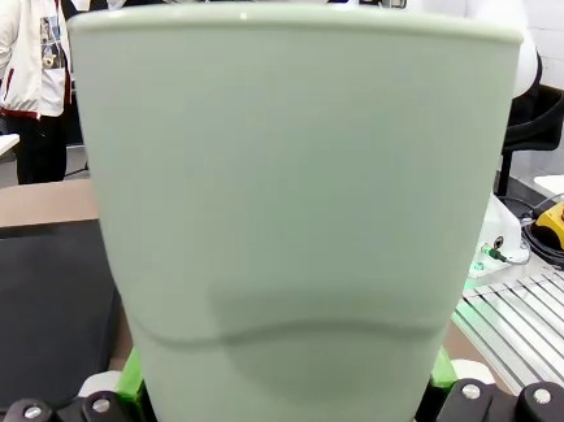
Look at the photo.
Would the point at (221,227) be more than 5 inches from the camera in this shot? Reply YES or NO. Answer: NO
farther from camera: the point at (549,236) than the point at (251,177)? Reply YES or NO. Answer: YES
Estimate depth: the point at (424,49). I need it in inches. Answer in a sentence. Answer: The camera depth at the point at (424,49) is 2.3 inches.
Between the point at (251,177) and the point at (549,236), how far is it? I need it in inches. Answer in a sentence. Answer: The actual distance between the point at (549,236) and the point at (251,177) is close to 36.2 inches.
